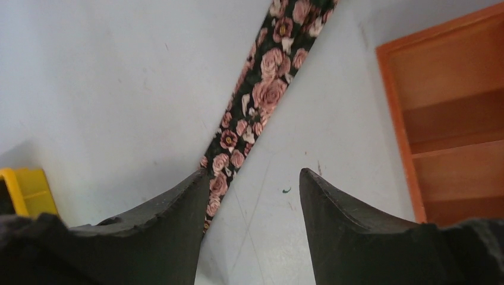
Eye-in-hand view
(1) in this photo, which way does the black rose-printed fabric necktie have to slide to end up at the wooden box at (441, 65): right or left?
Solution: Right.
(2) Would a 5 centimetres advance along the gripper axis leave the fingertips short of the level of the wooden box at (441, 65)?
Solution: Yes.
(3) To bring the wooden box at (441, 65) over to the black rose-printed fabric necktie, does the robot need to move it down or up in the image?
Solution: Up.
